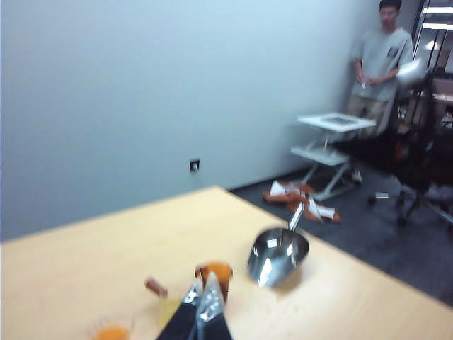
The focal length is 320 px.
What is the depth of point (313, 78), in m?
2.949
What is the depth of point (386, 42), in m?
2.892
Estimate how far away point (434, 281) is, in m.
1.961
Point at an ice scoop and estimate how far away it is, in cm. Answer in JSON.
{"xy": [277, 256], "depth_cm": 70.7}
